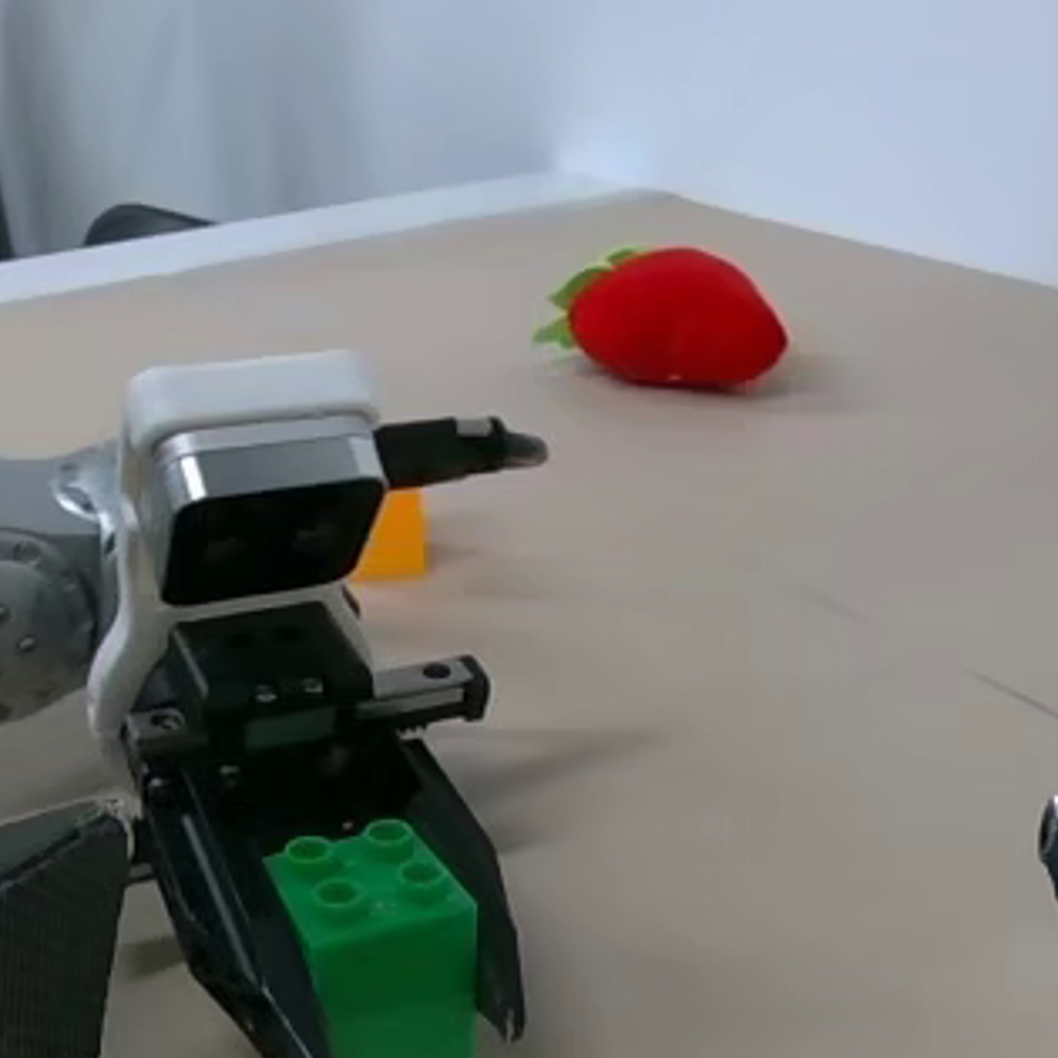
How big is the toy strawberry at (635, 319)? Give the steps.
Actual size ≈ 9.9 cm
Endpoints: (555, 319), (777, 319)
Size in the image = 777 - 555 = 222 px
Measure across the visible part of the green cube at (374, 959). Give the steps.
Actual size ≈ 2.9 cm
Endpoints: (314, 974), (474, 937)
Size in the image = √((474 - 314)² + (974 - 937)²) = 164 px
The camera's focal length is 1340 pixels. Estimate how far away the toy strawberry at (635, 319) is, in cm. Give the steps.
Distance = focal length · actual size / size in the image = 1340 · 9.9 / 222 = 59.8 cm
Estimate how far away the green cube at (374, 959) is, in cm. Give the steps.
Distance = focal length · actual size / size in the image = 1340 · 2.9 / 164 = 23.7 cm
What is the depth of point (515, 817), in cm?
33.9
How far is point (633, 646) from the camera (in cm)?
41.0
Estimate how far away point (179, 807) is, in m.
0.266
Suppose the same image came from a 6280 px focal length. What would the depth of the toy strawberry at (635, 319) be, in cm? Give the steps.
Distance = focal length · actual size / size in the image = 6280 · 9.9 / 222 = 280.1 cm
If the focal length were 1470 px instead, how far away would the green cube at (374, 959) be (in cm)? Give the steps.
Distance = focal length · actual size / size in the image = 1470 · 2.9 / 164 = 26.0 cm
